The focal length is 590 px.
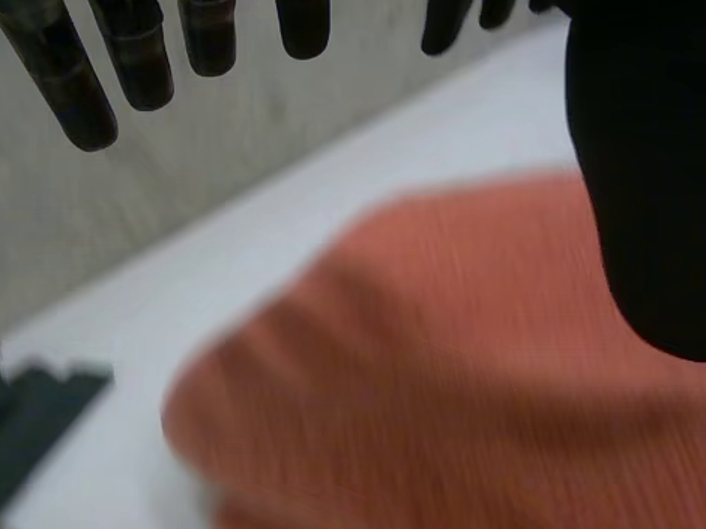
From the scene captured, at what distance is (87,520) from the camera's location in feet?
0.81

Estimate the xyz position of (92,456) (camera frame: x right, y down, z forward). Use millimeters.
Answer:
(-132, 97, 290)

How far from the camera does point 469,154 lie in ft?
1.59

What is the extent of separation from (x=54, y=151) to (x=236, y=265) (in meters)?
0.26

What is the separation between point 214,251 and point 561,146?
0.980ft

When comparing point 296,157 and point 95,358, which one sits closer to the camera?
point 95,358

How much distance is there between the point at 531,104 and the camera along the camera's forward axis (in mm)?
541

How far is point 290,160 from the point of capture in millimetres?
720

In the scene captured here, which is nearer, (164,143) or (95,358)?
(95,358)

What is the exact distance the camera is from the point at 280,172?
0.71 metres

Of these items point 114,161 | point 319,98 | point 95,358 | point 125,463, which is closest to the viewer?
point 125,463

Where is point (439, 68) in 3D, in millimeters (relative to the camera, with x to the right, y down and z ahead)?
(118, -270, 821)

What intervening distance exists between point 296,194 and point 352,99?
22.2 centimetres

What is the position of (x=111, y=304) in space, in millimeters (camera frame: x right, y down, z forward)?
(-215, 35, 513)

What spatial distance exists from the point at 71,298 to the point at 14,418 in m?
0.29

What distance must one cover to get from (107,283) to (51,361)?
0.16 metres

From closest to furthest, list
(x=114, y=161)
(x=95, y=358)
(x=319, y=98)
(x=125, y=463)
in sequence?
1. (x=125, y=463)
2. (x=95, y=358)
3. (x=114, y=161)
4. (x=319, y=98)

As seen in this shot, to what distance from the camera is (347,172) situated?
58.5cm

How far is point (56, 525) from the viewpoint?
0.823ft

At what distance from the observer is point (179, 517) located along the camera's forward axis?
0.752ft

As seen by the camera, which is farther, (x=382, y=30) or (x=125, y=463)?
(x=382, y=30)

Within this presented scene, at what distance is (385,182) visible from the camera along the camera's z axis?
50.3cm

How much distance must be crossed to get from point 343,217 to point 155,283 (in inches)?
7.18
